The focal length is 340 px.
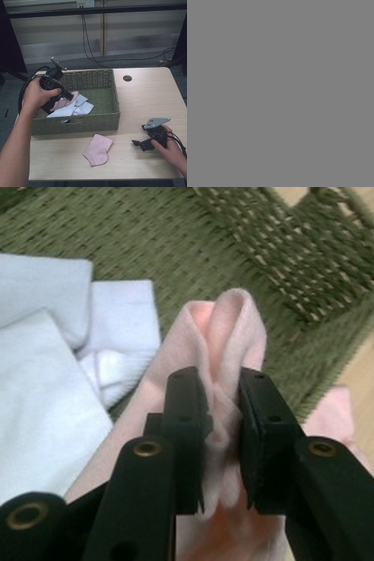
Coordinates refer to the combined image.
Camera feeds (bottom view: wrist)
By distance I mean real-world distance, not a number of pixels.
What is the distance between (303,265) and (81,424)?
21.1 cm

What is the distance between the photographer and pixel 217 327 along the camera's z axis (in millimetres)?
118

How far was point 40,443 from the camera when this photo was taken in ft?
0.69

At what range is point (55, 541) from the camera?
0.05 m

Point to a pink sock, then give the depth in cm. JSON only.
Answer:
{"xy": [223, 336], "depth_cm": 11.7}

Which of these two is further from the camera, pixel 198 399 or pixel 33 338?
pixel 33 338

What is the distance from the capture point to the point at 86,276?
253 mm

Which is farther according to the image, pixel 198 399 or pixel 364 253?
pixel 364 253

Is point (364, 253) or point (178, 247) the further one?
point (178, 247)

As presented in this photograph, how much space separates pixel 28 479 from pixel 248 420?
6.83 inches

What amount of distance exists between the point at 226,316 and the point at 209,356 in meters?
0.02

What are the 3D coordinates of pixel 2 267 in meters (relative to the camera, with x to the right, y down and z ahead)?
(-0.134, -0.077, 0.243)

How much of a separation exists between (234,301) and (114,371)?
0.14 m

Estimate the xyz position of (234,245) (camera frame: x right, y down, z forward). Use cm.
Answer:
(4.4, -11.9, 31.3)

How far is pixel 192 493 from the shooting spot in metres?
0.08

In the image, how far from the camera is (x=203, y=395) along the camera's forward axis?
98mm

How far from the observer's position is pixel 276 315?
1.031ft

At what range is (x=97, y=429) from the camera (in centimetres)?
22.1
